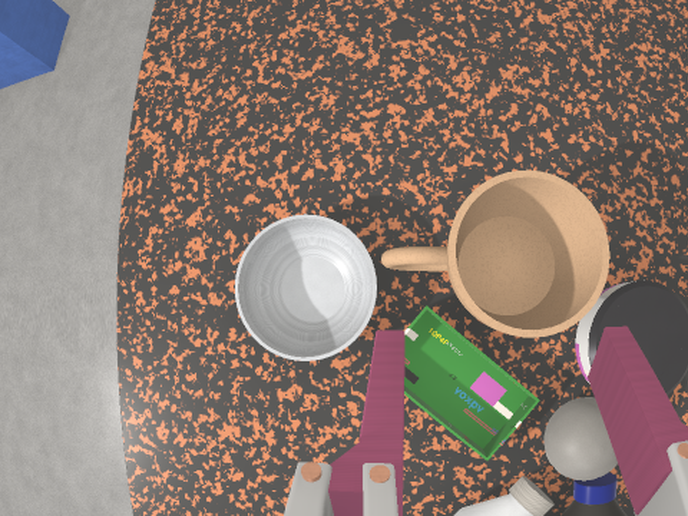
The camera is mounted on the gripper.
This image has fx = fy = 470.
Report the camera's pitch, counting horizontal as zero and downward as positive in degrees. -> 79
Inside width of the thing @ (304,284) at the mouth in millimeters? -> 90
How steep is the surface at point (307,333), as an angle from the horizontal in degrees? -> 32
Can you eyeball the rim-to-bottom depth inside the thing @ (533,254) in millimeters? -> 71
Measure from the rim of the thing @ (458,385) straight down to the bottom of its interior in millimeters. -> 21
